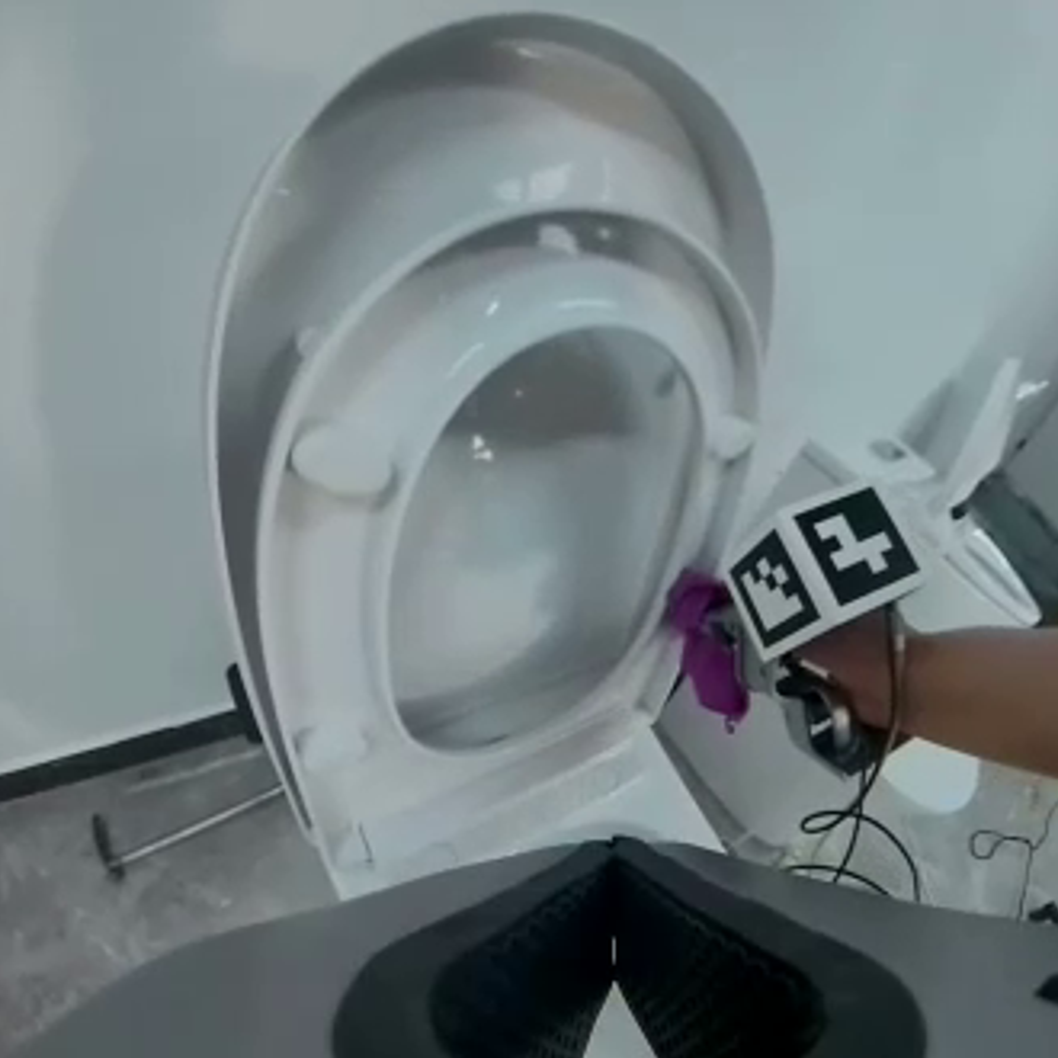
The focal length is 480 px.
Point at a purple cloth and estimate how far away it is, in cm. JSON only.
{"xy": [697, 597], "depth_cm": 39.8}
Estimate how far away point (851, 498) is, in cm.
24.1
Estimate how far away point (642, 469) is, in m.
0.404
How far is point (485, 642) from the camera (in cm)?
42.4
